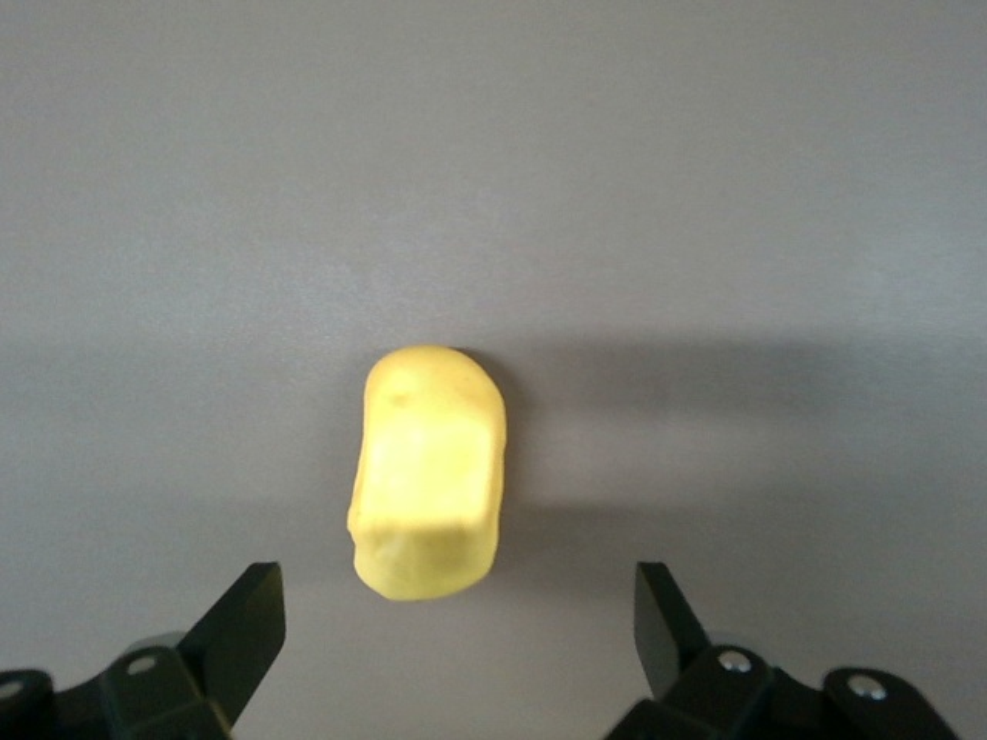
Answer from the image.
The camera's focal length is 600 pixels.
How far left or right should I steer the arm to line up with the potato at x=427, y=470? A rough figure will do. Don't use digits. left by twelve millimetres
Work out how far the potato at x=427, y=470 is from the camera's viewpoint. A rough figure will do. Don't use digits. one hundred eighty-eight millimetres
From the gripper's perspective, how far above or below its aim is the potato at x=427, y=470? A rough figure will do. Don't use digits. up by thirty millimetres
